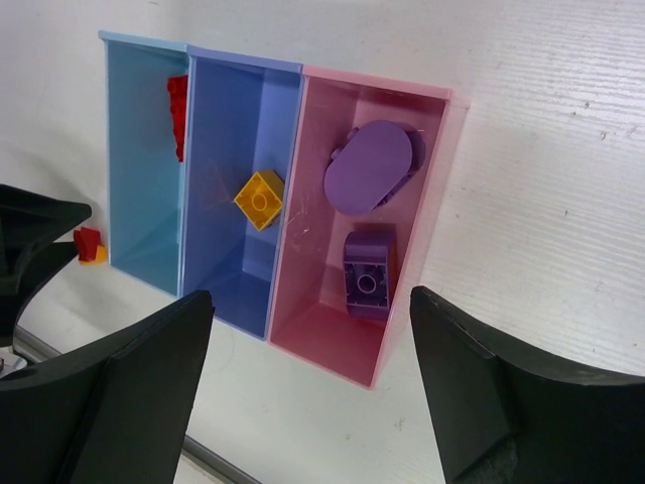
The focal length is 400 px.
<question>Please report the distance between the lens and the spot at (431, 171).</question>
<answer>18.4 centimetres.</answer>
<question>What's the camera depth reading for the spot at (492, 38)?</question>
<answer>21.9 centimetres.</answer>
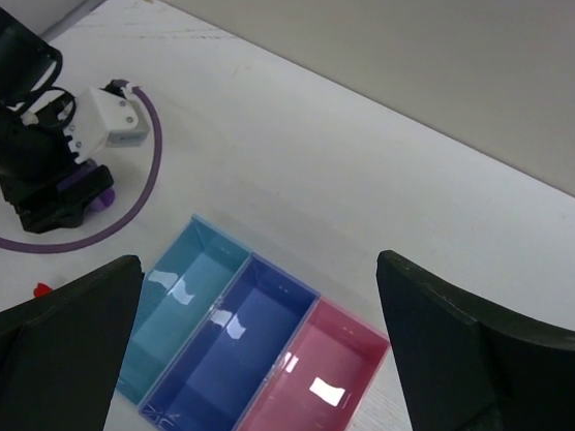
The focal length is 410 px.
<question>Please report the distance between the lens and the spot at (460, 409).</question>
<answer>8.6 centimetres.</answer>
<question>What's the camera depth reading for the spot at (20, 239)?</question>
<answer>47.4 centimetres.</answer>
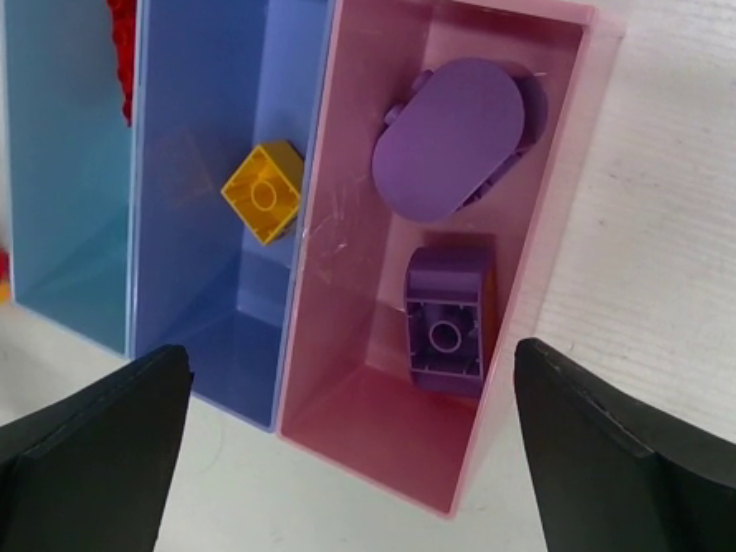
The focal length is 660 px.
<question>Please report the distance between the lens and the spot at (435, 214).</question>
<answer>23.2 centimetres.</answer>
<question>What's the camera depth reading for the spot at (214, 225)?</question>
<answer>29.4 centimetres.</answer>
